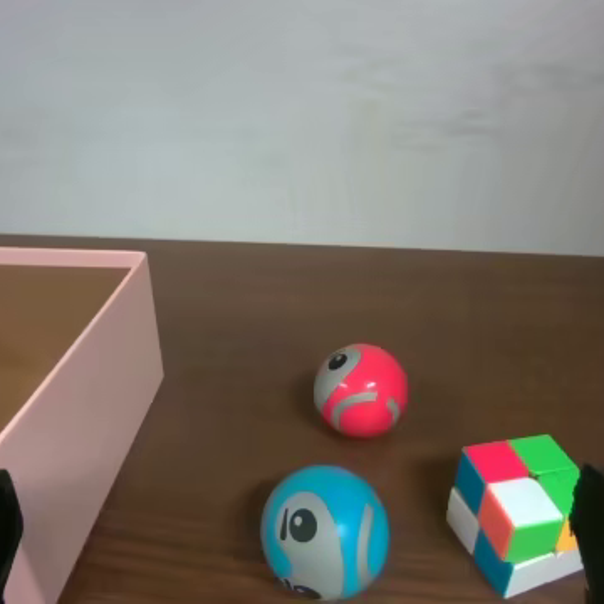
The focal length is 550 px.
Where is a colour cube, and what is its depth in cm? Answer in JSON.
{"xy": [515, 479], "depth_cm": 25.9}
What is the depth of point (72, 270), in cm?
37.3
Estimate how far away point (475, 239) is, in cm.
61.9
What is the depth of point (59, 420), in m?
0.250
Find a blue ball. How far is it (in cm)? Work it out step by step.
Location: (326, 519)
Edge pixels: (260, 533), (388, 533)
Span in pixels = 388 - 260 = 128 px
Real span ≈ 5.7 cm
Depth = focal length · real span / span in pixels = 550 · 5.7 / 128 = 24.5 cm
